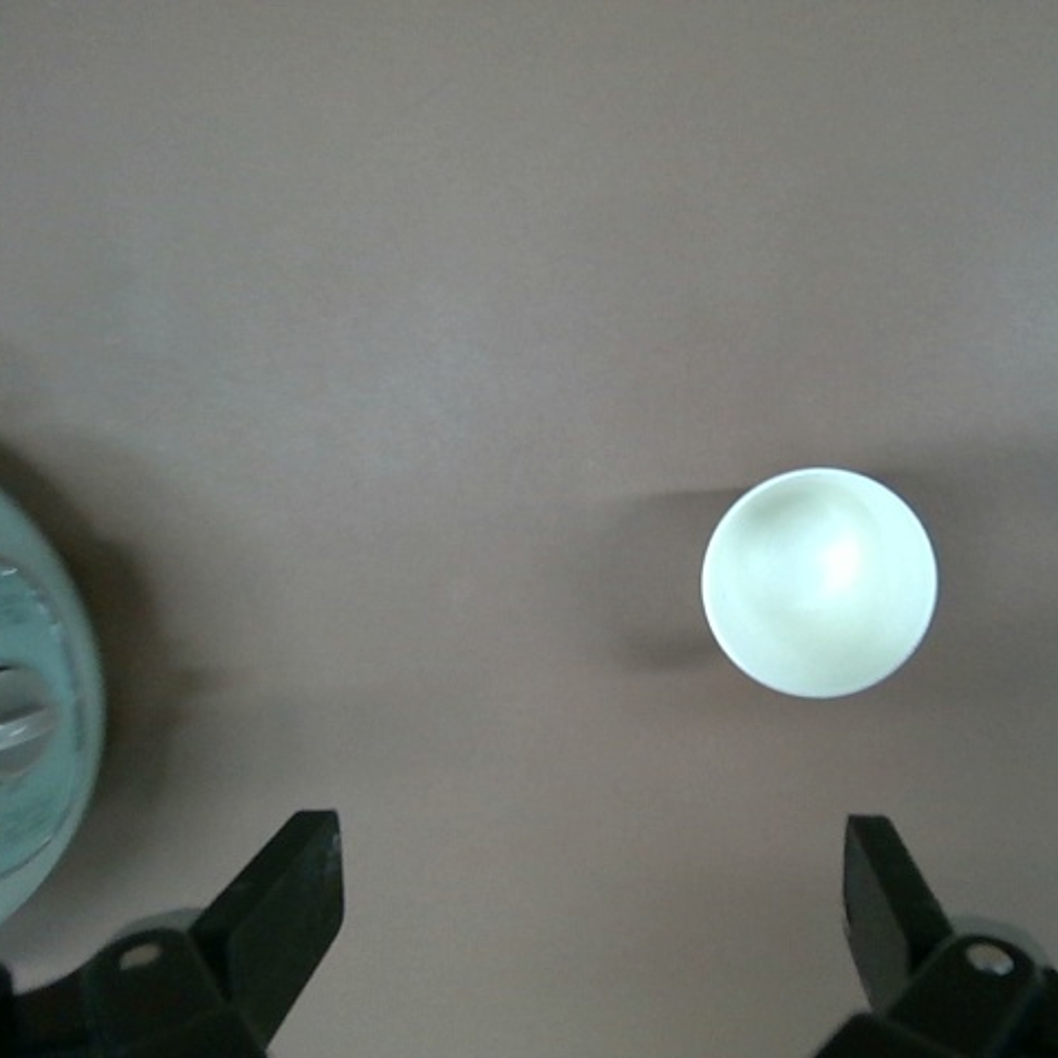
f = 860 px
Q: For a two-finger grasp, how wide is the white cup at column 818, row 563? Use millimeters. Answer in JSON.
A: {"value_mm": 79}
Q: Along the viewing direction, how far away is the white cup at column 818, row 563? Use millimeters. Answer in JSON.
A: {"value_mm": 344}
